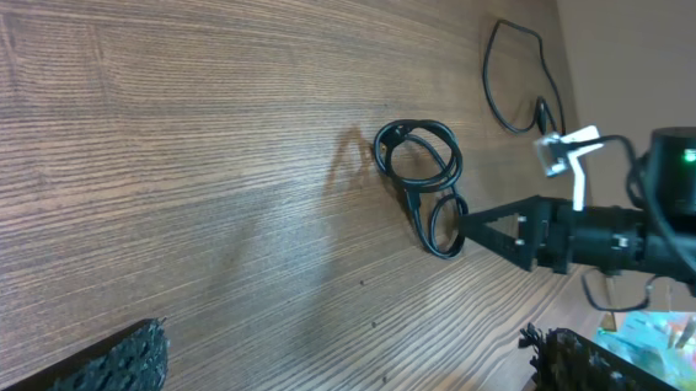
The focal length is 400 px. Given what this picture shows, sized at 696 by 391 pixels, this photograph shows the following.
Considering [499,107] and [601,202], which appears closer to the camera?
[499,107]

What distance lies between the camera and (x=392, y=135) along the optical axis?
0.366m

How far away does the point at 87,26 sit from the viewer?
21.3cm

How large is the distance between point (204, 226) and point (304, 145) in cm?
10.0

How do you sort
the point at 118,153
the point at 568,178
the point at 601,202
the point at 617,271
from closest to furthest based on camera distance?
1. the point at 118,153
2. the point at 617,271
3. the point at 568,178
4. the point at 601,202

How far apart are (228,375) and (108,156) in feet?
0.468

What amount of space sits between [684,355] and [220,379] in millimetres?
2634

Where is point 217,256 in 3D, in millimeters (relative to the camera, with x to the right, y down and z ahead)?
(-80, 37, 246)

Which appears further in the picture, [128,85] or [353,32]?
[353,32]

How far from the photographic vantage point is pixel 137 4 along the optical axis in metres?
0.232

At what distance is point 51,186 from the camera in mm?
193

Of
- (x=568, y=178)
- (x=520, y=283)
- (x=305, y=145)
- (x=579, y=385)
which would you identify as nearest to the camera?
(x=579, y=385)

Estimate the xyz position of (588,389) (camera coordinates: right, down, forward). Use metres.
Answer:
(0.048, 0.039, 0.077)

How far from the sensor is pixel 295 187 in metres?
0.295

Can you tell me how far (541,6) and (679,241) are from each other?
0.623m

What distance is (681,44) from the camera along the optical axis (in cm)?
72.3

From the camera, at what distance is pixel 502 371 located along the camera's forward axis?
479mm

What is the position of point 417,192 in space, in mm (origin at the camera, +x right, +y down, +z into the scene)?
(67, -3, 386)

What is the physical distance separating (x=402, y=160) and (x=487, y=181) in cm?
17.6

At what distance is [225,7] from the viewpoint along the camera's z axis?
273 millimetres

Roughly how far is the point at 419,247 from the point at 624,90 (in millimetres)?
693

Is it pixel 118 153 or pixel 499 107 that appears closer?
pixel 118 153

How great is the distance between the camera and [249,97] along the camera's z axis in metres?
0.277
